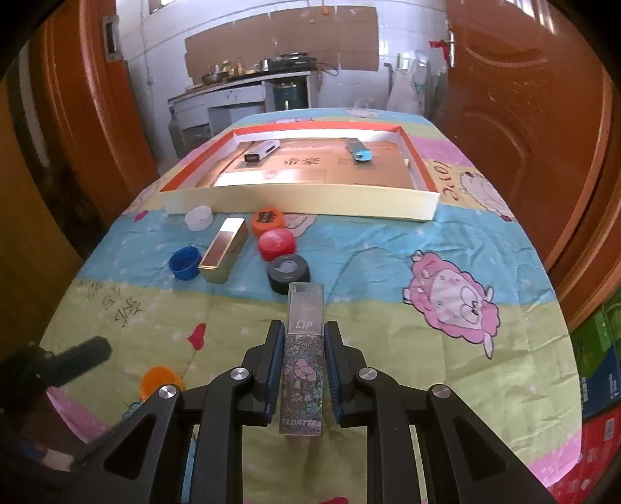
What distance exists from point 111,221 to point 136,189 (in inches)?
2.83

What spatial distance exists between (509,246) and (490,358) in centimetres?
13.2

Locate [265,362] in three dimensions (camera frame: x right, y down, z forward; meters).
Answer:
(-0.016, 0.037, 0.086)

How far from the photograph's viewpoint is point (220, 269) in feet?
0.564

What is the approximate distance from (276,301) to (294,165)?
203 millimetres

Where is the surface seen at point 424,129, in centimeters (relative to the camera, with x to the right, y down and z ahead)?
(26.8, -30.9, 43.2)

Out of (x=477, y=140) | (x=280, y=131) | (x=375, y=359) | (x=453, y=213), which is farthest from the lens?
(x=477, y=140)

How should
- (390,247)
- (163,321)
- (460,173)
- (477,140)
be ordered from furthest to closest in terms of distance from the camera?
1. (477,140)
2. (460,173)
3. (390,247)
4. (163,321)

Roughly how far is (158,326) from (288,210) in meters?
0.156

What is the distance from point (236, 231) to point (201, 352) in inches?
4.00

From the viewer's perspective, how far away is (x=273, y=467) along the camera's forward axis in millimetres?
90

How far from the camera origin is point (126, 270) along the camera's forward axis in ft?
0.644

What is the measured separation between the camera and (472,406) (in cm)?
9.7

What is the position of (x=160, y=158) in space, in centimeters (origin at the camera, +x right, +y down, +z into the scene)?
(-179.6, -132.3, 235.0)

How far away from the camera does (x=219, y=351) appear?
0.141 m

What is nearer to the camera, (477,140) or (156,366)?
(156,366)

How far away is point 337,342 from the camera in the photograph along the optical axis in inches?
4.02

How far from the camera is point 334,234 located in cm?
20.0

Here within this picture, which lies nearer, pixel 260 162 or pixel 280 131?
pixel 260 162

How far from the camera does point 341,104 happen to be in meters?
1.703

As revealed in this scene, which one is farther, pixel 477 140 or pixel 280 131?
pixel 477 140

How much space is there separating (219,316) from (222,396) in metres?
0.097

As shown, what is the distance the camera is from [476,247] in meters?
0.179
